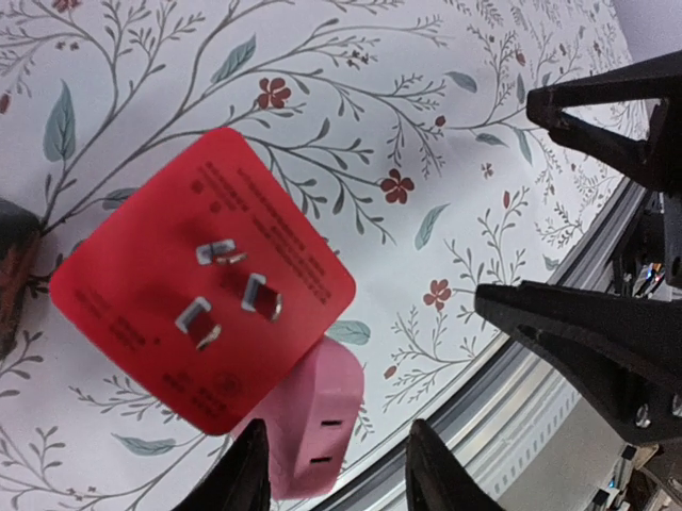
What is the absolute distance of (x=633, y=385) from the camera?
7.8 cm

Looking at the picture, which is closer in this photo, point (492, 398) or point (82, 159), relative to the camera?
point (82, 159)

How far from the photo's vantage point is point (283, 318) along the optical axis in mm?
91

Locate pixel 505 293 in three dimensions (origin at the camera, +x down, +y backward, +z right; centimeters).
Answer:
(1.1, -8.6, 4.3)

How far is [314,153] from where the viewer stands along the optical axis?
154 millimetres

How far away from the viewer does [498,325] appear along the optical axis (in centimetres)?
9.4

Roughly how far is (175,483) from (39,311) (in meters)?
0.099

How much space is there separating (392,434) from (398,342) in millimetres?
59

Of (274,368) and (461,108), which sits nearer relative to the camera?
(274,368)

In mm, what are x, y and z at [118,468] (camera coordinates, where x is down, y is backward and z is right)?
(99, -123, -99)

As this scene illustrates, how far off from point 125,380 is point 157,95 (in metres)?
0.115

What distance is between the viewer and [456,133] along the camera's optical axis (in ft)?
0.620

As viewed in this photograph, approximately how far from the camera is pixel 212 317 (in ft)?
0.267

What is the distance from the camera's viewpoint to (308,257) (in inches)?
3.66

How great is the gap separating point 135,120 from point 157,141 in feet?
0.040

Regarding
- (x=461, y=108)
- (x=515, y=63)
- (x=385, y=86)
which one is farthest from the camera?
(x=515, y=63)

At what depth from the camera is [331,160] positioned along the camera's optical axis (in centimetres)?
15.7
